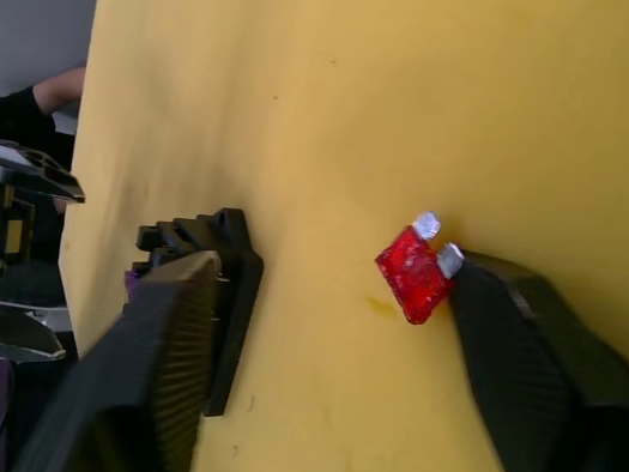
**For this image, determine the depth of the red fuse located at 416,274. (Unit: m)**
0.097 metres.

**Which one is more in the foreground, the spot at pixel 296,312 or the spot at pixel 246,248?**
The spot at pixel 296,312.

**The spot at pixel 373,249 is how far from the camera? (Unit: m)**
0.116 metres.

**For this image, determine the depth of the spot at pixel 241,141. (Unit: m)**
0.179 metres.

**Determine whether the spot at pixel 465,177 is positioned farther from the camera than the spot at pixel 227,179.**
No.

